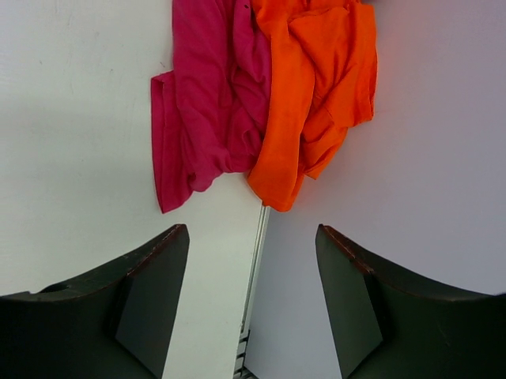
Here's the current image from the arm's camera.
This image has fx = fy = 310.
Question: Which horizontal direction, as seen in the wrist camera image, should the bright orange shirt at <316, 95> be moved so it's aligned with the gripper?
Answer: Left

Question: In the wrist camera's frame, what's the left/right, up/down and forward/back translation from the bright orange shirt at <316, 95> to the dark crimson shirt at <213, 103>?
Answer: Left: 12 cm / down: 2 cm / back: 3 cm

